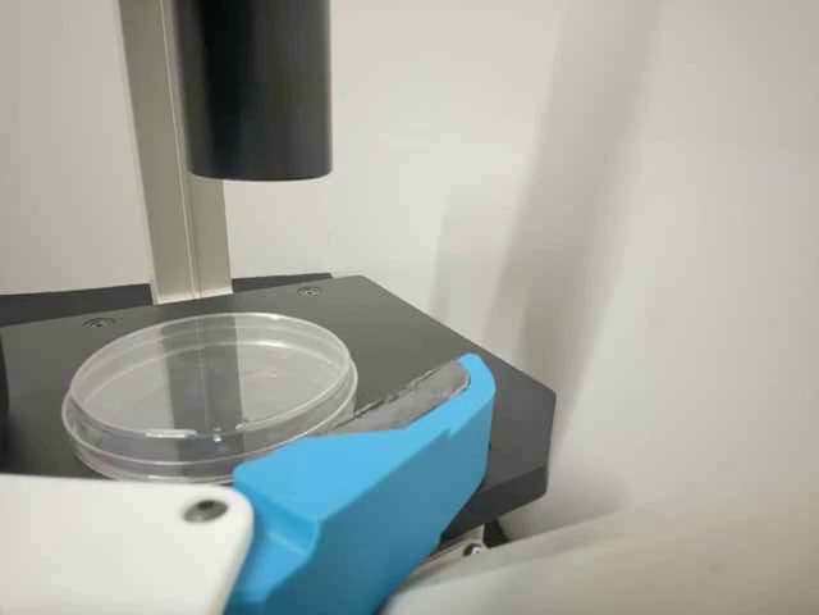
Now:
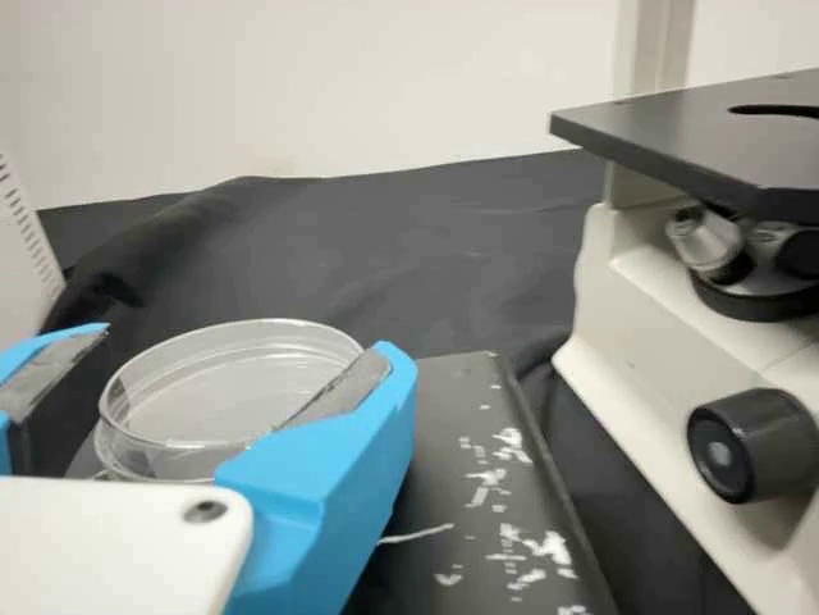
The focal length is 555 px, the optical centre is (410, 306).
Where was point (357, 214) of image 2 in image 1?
out of view
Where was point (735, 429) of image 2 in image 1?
out of view
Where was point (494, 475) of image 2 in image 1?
out of view
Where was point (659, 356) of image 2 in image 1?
out of view
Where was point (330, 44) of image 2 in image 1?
out of view
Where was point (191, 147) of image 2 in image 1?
out of view
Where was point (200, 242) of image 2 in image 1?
out of view
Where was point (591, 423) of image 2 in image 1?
out of view
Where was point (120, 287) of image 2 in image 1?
out of view
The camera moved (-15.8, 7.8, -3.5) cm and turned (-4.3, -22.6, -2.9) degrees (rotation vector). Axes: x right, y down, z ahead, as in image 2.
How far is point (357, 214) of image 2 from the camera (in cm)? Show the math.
Same point in image 1: out of view, so can't triangulate
Depth ≈ 72.4 cm
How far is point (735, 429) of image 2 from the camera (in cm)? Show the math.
Same point in image 1: out of view, so can't triangulate
Depth ≈ 21.1 cm
